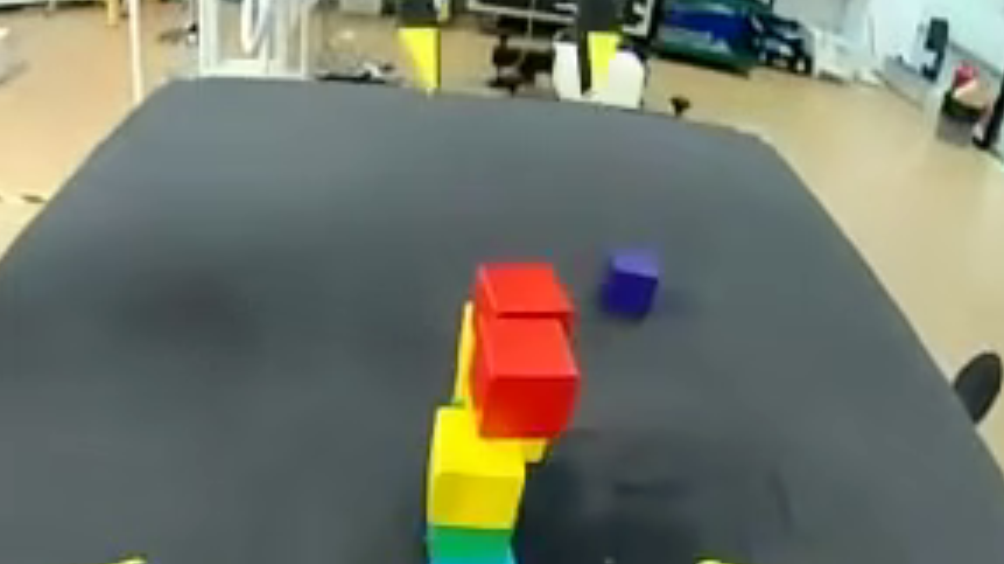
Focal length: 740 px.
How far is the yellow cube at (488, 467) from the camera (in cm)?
24.7
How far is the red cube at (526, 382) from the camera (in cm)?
24.9
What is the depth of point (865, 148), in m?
3.087
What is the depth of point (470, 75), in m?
3.120
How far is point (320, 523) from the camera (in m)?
0.319
